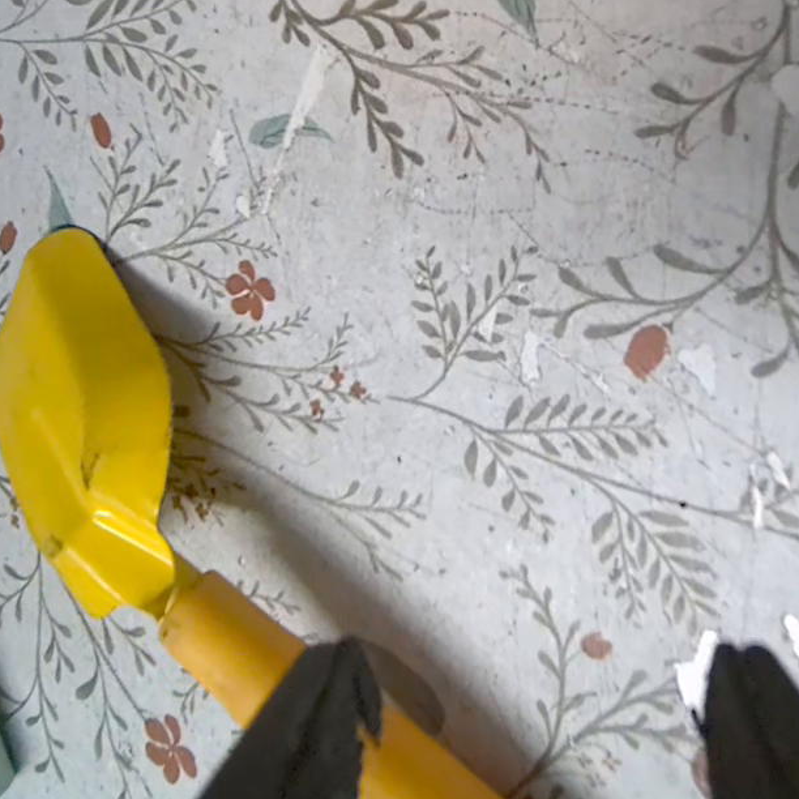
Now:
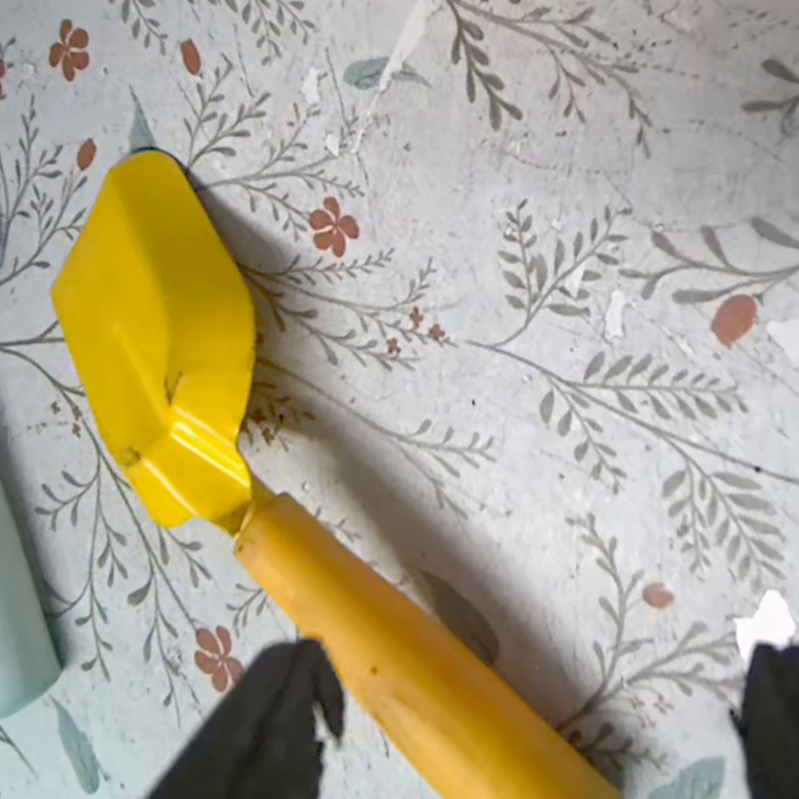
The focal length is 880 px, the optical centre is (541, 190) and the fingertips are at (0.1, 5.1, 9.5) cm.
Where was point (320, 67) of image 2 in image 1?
[226, 129]
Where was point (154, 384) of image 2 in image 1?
[73, 468]
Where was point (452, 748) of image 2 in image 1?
out of view
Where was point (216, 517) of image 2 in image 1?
[142, 603]
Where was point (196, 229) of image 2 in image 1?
[113, 304]
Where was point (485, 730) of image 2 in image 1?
out of view
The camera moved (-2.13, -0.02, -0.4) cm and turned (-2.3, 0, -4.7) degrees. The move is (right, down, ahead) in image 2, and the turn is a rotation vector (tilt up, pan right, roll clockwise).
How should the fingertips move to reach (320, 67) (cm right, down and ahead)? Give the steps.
In image 1: (226, 129)
Lens distortion: small
Corrected for the turn = (226, 129) rotated by (2.3, 0, 4.7) degrees = (232, 68)
Parallax in x = 232 - 320 = -88 px
Pixels from centre = 232 - 541 = -309 px
Depth = (focal length * move right - pixels from centre * move ahead) / parallax = (880 * (-2.13) - (-309) * (-0.4)) / (-88) = (-1874.4 - 123.6) / (-88) = -1998 / (-88) = 22.7 cm
Right of the camera: about -5.7 cm
Down from the camera: about -3.0 cm
From the fingertips = (right, down, depth) - fingertips = (-5.7, -3.0, 22.7) - (0.1, 5.1, 9.5) = (-5.8, -8.1, 13.2) cm
Would the fingertips close on that exact spot? no
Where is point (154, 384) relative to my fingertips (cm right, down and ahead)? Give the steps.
In image 1: (73, 468)
Lens distortion: small
Corrected for the turn = (73, 468) rotated by (2.3, 0, 4.7) degrees = (59, 391)
Parallax in x = 59 - 154 = -95 px
Pixels from centre = 59 - 541 = -482 px
Depth = (focal length * move right - pixels from centre * move ahead) / parallax = (880 * (-2.13) - (-482) * (-0.4)) / (-95) = (-1874.4 - 192.8) / (-95) = -2067.2 / (-95) = 21.8 cm
Right of the camera: about -9.5 cm
Down from the camera: about 4.5 cm
From the fingertips = (right, down, depth) - fingertips = (-9.5, 4.5, 21.8) - (0.1, 5.1, 9.5) = (-9.6, -0.6, 12.3) cm
Would the fingertips close on that exact spot? no
